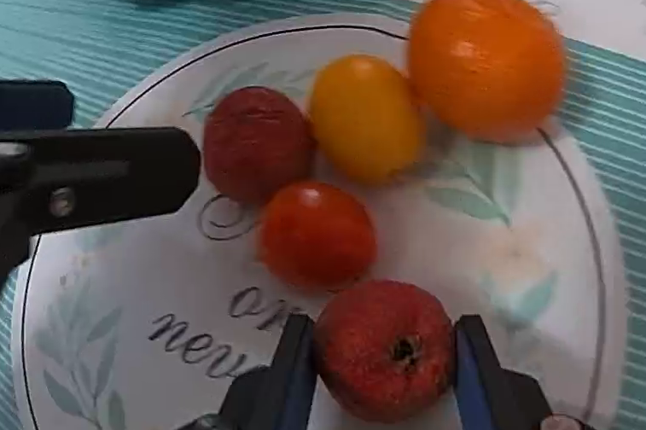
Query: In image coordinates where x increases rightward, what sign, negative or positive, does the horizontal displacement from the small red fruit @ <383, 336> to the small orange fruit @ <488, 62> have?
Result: positive
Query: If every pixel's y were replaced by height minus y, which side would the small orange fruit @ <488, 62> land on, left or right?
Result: right
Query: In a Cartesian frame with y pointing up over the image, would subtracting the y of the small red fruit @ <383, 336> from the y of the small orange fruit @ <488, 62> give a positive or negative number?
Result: positive
